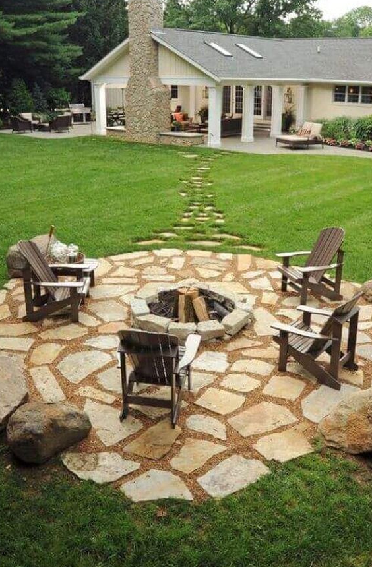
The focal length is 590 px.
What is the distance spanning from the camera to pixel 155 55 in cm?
2181

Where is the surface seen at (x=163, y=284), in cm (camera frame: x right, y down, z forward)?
(-29, 1, 753)

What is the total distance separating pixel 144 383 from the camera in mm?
4995

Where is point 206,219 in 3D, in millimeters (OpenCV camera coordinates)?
(379, -1212, 10990)

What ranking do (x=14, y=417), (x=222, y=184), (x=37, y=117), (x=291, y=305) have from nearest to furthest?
(x=14, y=417)
(x=291, y=305)
(x=222, y=184)
(x=37, y=117)

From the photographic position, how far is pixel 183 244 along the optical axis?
930 cm

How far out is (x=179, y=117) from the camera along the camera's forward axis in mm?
25986

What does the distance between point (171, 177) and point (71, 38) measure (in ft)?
71.6

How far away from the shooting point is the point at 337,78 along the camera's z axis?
22881mm

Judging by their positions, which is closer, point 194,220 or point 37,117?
point 194,220

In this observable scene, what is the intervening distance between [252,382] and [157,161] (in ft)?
43.4

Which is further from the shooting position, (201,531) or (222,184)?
(222,184)

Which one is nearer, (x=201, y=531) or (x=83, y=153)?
(x=201, y=531)

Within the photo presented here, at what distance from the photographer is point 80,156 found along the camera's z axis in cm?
1855

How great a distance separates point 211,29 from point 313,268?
35.8m

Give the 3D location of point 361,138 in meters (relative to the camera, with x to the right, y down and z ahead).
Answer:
(6.48, -5.36, 21.37)

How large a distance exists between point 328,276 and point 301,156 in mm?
11582

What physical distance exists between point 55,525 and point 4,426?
1.14 m

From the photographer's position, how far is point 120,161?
17.7m

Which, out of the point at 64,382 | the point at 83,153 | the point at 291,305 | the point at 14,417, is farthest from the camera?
the point at 83,153

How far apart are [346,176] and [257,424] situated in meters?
11.9

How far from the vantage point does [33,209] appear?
11.7 m

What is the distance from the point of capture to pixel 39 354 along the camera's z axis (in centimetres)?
587
